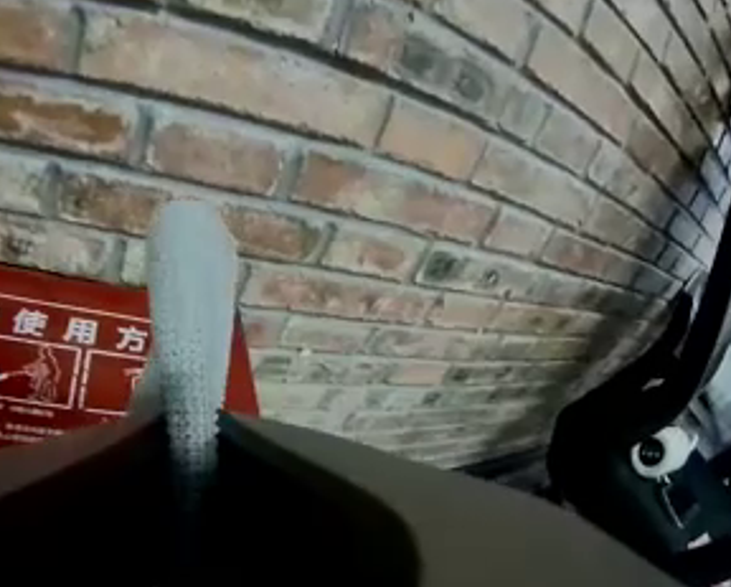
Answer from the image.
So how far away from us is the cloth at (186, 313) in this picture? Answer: 8.9 cm
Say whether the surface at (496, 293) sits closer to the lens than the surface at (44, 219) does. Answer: nope
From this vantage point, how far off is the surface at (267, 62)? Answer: 24.0 cm
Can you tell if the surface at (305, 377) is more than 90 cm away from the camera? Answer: nope
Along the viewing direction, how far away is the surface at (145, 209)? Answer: 26.5 cm
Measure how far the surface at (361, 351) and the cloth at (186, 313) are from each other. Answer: 42.8 cm
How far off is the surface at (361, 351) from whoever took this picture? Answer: 51.0 cm
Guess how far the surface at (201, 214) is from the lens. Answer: 9.8 cm
